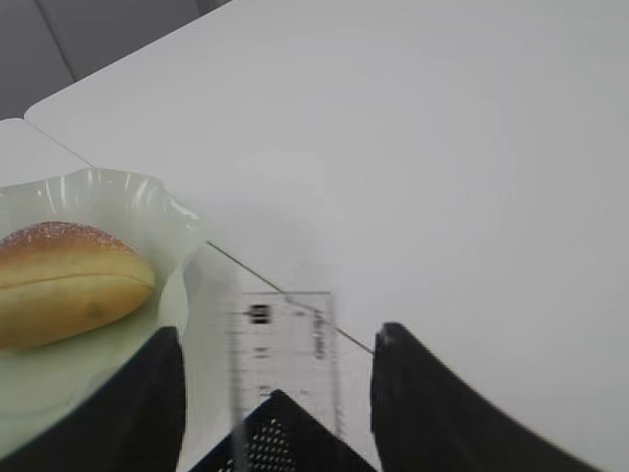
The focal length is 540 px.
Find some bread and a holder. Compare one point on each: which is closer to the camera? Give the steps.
Bread: pixel (48, 282), depth ~ 29.9 cm
Holder: pixel (289, 468), depth ~ 16.5 cm
Depths: 16.5 < 29.9
Closer: holder
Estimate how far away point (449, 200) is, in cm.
36.7
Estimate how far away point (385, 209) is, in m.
0.38
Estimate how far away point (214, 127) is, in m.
0.52
